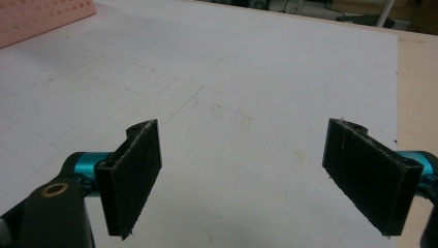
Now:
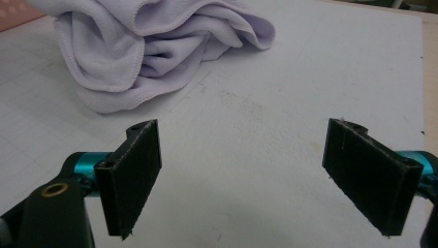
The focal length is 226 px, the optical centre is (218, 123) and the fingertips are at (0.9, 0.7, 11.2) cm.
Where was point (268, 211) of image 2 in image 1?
[255, 214]
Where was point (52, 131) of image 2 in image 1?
[53, 143]
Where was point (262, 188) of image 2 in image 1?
[250, 194]
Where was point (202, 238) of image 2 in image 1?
[195, 240]
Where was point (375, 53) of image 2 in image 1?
[355, 68]
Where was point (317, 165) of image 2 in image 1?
[300, 172]
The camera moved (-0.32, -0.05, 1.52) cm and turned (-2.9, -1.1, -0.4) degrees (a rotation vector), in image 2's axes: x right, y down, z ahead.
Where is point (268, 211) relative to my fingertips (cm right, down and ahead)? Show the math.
Same point in image 1: (255, 214)
Lens distortion: small
With the camera's turn undone = (255, 214) rotated by (2.9, 1.1, 0.4) degrees = (258, 201)
Shift in x = 258 - 268 = -10 px
Pixels from centre = 258 - 218 = 40 px
Depth = (focal length * move right - pixels from centre * move ahead) / shift = (226 * (-0.32) - 40 * 1.52) / (-10) = (-72.32 - 60.8) / (-10) = -133.12 / (-10) = 13.3 cm
Right of the camera = (x - centre x) * depth / focal length = (268 - 218) * 13.3 / 226 = 2.9 cm
Down from the camera = (y - centre y) * depth / focal length = (211 - 123) * 13.3 / 226 = 5.2 cm
From the fingertips = (right, down, depth) - fingertips = (2.9, 5.2, 13.3) - (0.9, 0.7, 11.2) = (2.0, 4.5, 2.1) cm
Between the fingers? no
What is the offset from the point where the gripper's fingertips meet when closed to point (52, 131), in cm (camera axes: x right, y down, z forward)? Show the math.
Same point in image 1: (53, 143)
Lens distortion: small
With the camera's turn undone = (53, 143) rotated by (2.9, 1.1, 0.4) degrees = (60, 130)
Shift in x = 60 - 52 = 8 px, too small to triangulate
Depth ≈ 19.7 cm
Right of the camera ≈ -14.7 cm
Down from the camera ≈ 0.7 cm
From the fingertips = (right, down, depth) - fingertips = (-14.7, 0.7, 19.7) - (0.9, 0.7, 11.2) = (-15.6, 0.0, 8.5) cm
Between the fingers? no
